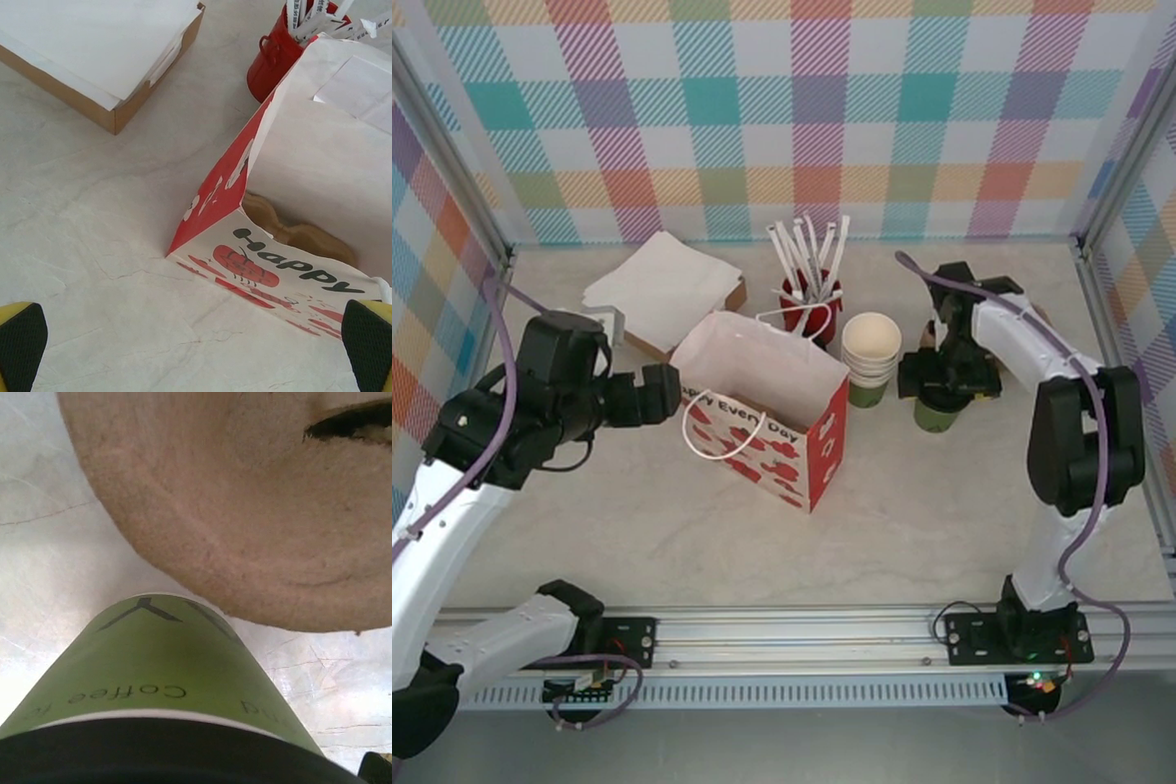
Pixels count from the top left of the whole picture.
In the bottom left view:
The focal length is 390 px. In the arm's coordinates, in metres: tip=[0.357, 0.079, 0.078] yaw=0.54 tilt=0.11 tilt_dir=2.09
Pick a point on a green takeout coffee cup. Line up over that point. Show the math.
Green takeout coffee cup: at (164, 678)
Spot straight below the gripper: (164, 659)
Error right in the picture ≈ 0.001 m
Error up in the picture ≈ 0.030 m (measured in the arm's xy plane; from this camera angle, the point appears below the landing spot)
Picture right, in the arm's axes = (cos(yaw), sin(yaw)) = (cos(0.54), sin(0.54)) = (0.858, 0.514)
Picture up, in the arm's axes = (-sin(yaw), cos(yaw)) = (-0.514, 0.858)
Move = error right × picture right + error up × picture up = 0.001 × (0.858, 0.514) + 0.030 × (-0.514, 0.858) = (-0.015, 0.026) m
Target = tip + move = (0.357, 0.079) + (-0.015, 0.026) = (0.342, 0.105) m
Length of the move = √((-0.015)² + 0.026²) = 0.030 m
Lined up already (within 0.02 m)? 0.030 ≥ 0.02, so no
